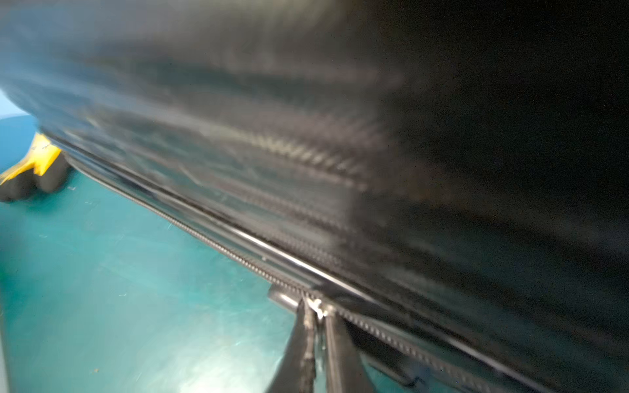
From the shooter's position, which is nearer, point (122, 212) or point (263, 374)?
point (263, 374)

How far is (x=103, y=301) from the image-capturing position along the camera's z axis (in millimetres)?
222

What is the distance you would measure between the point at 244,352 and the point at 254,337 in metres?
0.011

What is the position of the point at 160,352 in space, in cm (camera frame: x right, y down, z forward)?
(-12.8, 12.6, 18.4)

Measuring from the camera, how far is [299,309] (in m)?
0.094

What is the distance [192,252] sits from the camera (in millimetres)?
237

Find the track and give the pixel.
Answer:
(221, 251)

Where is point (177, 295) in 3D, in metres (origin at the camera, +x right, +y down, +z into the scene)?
(-0.130, 0.093, 0.211)

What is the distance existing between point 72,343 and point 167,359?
10.4 cm

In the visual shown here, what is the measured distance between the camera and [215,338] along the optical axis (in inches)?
7.21

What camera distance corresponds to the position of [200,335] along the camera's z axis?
0.612ft

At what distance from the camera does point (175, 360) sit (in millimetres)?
179

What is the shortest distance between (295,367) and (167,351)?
18.2cm

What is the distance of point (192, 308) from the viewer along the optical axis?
0.660 feet

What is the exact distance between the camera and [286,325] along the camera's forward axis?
17.9 cm

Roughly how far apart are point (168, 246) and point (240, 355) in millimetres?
142

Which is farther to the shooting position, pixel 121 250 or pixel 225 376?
pixel 121 250

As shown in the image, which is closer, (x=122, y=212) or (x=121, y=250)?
(x=121, y=250)
